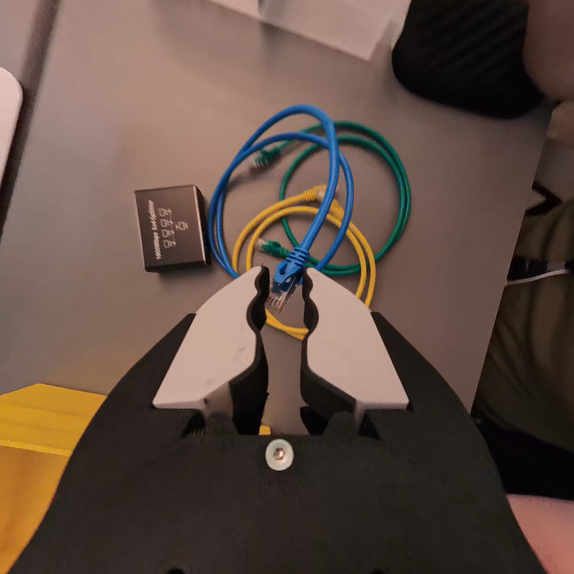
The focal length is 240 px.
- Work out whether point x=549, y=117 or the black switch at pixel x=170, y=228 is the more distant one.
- Point x=549, y=117
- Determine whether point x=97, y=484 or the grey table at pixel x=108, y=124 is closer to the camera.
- Point x=97, y=484
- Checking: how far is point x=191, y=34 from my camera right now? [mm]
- 271 mm
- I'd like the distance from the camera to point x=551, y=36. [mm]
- 237 mm
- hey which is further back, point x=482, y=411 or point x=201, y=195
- Point x=482, y=411
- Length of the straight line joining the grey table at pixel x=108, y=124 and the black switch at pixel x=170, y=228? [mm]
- 146 mm
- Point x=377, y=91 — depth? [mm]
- 283 mm
